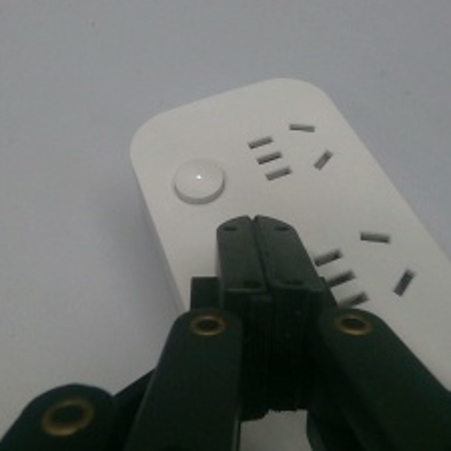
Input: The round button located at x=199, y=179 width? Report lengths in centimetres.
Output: About 1.5 centimetres.
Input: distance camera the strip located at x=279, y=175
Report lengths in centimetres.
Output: About 13.6 centimetres.
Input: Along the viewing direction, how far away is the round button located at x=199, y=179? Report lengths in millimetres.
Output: About 131 millimetres.
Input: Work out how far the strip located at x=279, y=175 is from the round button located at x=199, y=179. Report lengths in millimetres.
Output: About 25 millimetres.
